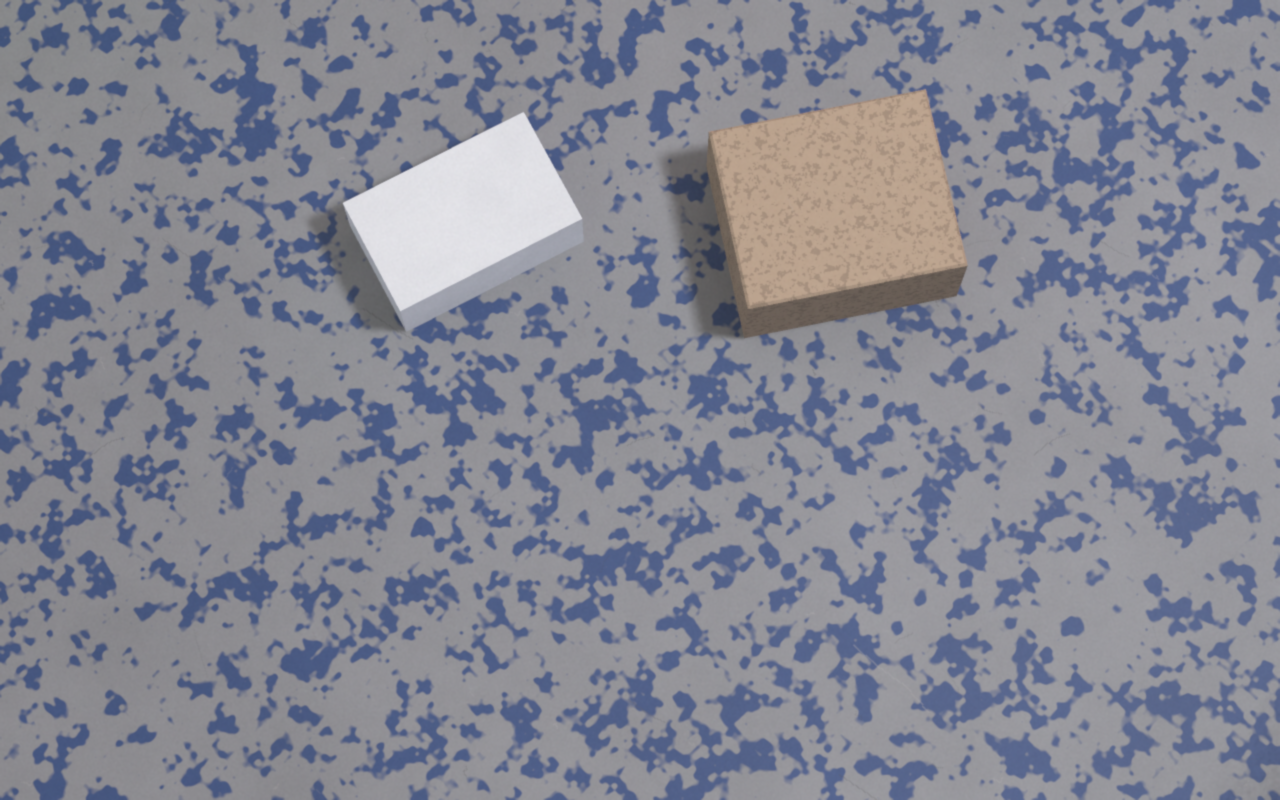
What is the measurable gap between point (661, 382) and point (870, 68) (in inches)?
4.69

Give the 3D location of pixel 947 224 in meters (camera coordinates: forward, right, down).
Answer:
(0.911, 0.090, -0.051)

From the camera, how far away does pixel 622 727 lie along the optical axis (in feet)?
2.991

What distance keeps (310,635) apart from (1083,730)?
229mm

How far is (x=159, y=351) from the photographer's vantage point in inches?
36.95

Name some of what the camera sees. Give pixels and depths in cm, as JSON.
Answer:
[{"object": "block", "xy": [465, 221], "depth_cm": 92.3}]

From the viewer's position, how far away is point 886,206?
91.2 centimetres

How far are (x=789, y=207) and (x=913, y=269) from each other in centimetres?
4.1

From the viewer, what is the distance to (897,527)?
0.925m

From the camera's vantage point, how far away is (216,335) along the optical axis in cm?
94.0

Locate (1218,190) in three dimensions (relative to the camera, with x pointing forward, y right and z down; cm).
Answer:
(95.0, 17.7, -6.4)

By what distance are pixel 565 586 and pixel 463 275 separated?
9.7cm

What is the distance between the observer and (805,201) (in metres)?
0.912

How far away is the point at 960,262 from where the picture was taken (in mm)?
908

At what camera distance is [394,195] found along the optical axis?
92.5cm
